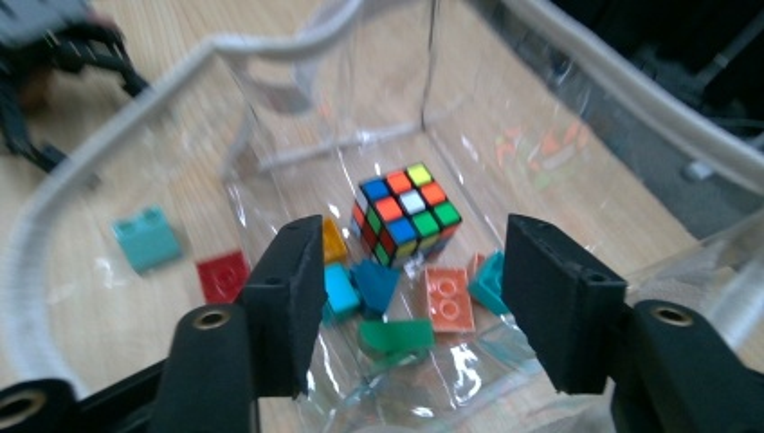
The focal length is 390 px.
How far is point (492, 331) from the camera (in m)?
0.295
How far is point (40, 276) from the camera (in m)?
0.138
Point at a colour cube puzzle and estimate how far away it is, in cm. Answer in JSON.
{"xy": [406, 219], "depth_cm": 26.7}
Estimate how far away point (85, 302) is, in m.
0.259
